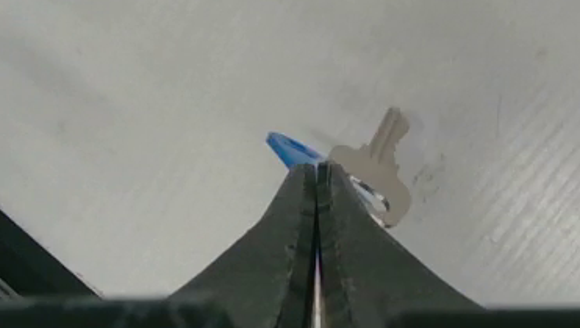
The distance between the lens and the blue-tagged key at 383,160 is 248mm.
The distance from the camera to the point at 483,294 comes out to 244mm.
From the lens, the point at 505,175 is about 239mm away.
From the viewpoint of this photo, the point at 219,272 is 89mm away.
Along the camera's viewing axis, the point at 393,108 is 246mm out.
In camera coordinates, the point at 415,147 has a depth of 246mm.
